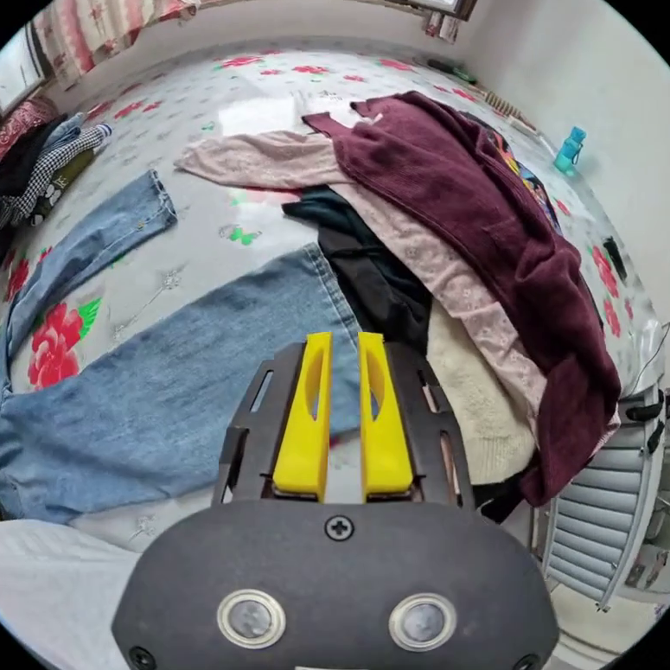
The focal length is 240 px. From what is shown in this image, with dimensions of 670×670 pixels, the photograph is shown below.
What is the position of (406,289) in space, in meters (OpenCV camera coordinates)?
(0.090, -0.057, 0.295)

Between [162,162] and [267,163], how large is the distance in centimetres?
24.6

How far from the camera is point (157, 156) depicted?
1.170ft

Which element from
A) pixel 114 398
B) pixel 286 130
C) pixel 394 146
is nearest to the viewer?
pixel 114 398

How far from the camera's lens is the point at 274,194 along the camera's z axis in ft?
1.143

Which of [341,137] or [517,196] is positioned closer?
[517,196]

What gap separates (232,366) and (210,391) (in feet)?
0.129

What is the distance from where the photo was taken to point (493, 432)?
23.6 cm

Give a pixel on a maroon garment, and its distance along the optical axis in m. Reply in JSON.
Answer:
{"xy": [475, 245], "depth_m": 0.250}

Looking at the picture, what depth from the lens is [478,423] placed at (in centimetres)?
24.1

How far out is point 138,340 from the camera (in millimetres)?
259

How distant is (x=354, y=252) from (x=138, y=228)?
359mm

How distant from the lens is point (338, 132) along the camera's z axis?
38.8cm

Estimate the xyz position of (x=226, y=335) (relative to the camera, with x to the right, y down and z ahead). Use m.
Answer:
(-0.131, 0.000, 0.277)

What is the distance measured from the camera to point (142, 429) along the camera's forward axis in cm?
23.1

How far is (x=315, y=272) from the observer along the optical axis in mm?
303

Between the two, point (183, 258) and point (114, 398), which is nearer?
point (114, 398)
